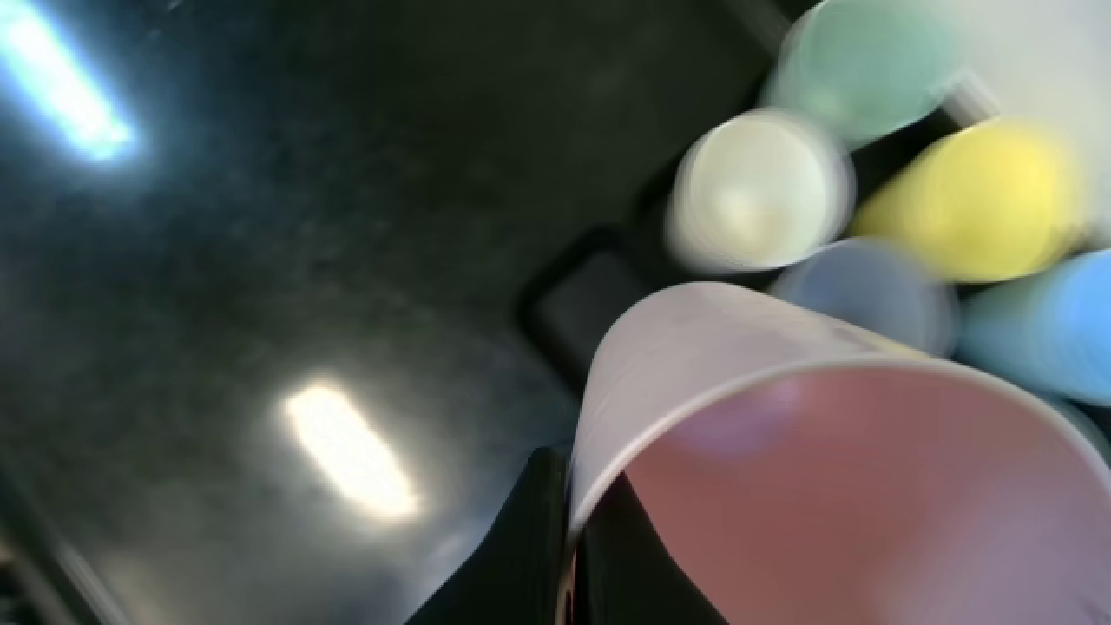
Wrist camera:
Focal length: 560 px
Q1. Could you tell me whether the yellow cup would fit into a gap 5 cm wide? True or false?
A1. false

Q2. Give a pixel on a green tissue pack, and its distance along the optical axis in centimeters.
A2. not found

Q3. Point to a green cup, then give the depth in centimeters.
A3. (867, 63), 27.3 cm

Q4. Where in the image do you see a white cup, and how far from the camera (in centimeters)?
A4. (759, 188), 27.8 cm

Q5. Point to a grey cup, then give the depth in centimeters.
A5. (860, 296), 25.8 cm

